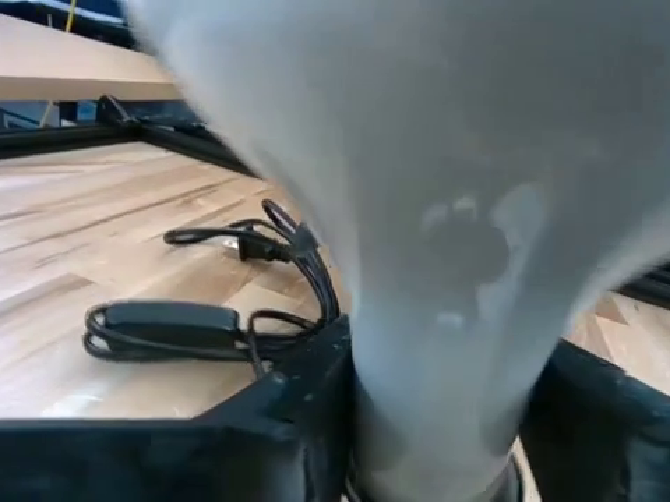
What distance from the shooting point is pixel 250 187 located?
19.63 inches

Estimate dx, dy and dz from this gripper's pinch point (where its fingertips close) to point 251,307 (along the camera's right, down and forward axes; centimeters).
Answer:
(-7.1, 1.5, 17.9)

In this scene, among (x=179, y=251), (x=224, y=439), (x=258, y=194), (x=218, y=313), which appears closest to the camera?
(x=224, y=439)

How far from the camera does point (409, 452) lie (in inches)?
3.07

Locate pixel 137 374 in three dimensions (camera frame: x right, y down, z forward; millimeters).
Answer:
(-90, 57, 216)

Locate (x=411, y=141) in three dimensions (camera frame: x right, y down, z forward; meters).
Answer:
(0.010, -0.014, 0.058)

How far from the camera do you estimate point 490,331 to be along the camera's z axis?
66mm

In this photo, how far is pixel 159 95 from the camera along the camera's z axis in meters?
0.691

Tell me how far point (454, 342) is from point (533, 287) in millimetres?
14

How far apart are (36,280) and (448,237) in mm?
274

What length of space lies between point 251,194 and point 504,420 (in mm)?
426

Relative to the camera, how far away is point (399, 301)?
68mm

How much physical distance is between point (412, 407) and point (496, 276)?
27 millimetres

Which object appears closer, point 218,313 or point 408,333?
point 408,333

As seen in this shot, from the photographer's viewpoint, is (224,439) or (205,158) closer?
(224,439)

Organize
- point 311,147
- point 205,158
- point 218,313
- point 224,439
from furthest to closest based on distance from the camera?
1. point 205,158
2. point 218,313
3. point 311,147
4. point 224,439

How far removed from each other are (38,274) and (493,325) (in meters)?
0.282

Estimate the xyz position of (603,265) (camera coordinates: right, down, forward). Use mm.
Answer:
(38, 2, 60)

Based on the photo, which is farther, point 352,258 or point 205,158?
point 205,158

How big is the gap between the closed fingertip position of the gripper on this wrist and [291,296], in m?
0.207

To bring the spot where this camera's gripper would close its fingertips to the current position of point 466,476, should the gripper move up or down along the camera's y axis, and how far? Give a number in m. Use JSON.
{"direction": "down", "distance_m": 0.020}

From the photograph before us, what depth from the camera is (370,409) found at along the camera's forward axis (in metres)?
0.080

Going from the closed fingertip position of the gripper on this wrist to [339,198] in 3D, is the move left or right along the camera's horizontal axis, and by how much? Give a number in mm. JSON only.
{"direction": "left", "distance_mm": 20}

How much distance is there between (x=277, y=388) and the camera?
6.9 centimetres

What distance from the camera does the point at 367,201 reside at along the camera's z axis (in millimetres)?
64

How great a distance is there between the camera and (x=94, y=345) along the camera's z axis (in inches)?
8.74
